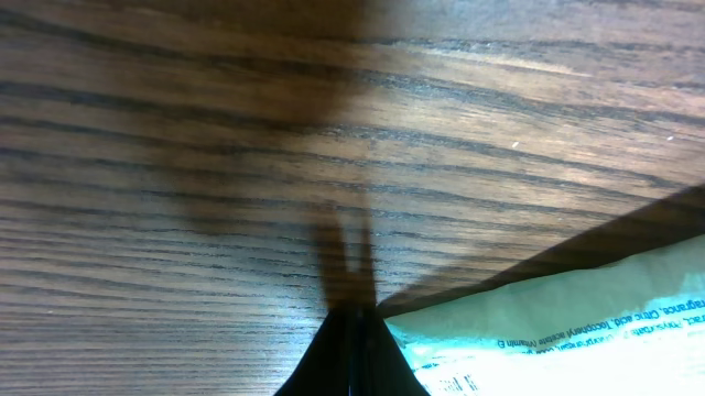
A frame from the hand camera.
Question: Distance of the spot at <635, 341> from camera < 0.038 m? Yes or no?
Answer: no

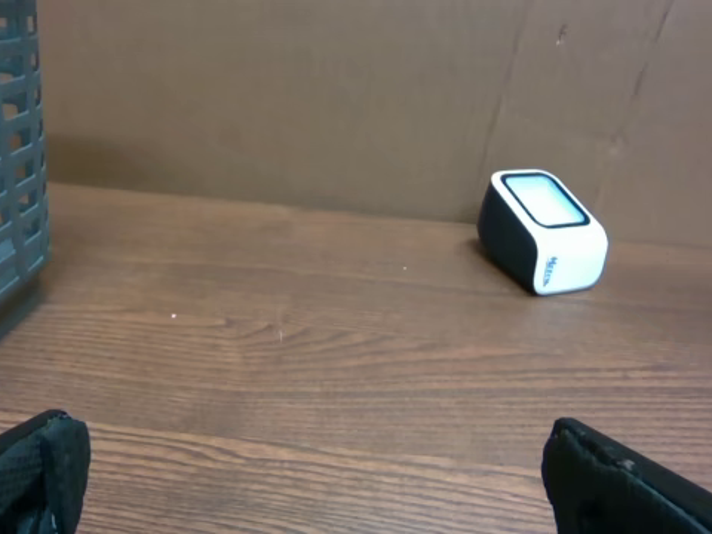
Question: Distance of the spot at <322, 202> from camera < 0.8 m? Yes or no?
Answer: yes

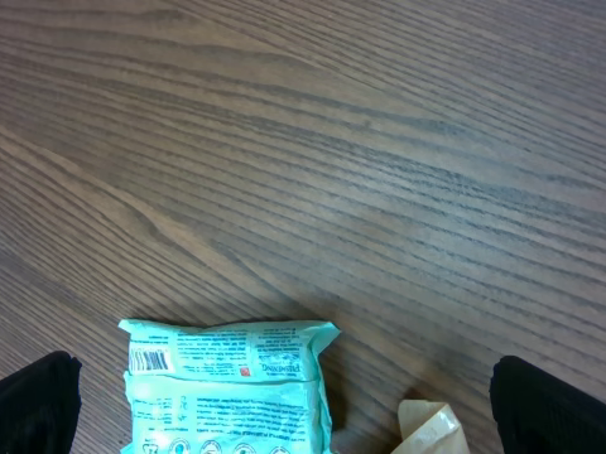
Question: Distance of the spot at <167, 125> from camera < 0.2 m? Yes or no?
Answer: no

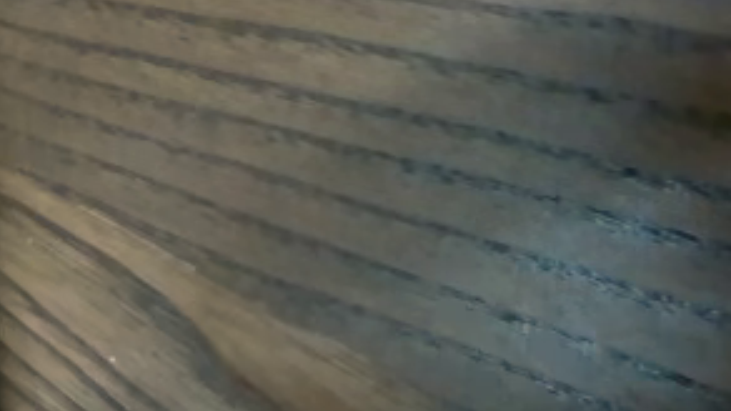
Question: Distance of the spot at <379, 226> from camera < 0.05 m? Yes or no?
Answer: no

